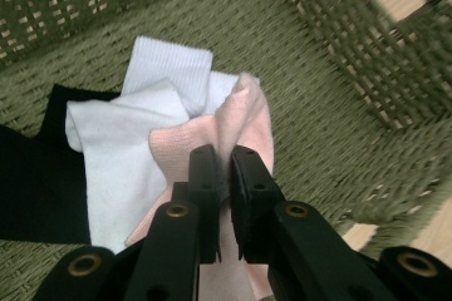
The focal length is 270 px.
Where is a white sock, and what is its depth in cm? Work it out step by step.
Pixel: (176, 62)
Endpoints: (130, 64), (207, 85)
Span in the image = sqrt((207 - 130)^2 + (85 - 64)^2) = 80 px
Physical span: about 6.8 cm
Distance = focal length * physical span / span in the image = 270 * 6.8 / 80 = 22.9 cm
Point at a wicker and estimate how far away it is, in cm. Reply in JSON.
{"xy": [368, 163], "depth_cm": 24.6}
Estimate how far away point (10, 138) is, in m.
0.181
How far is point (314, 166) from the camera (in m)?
0.256
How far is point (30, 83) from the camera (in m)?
0.218
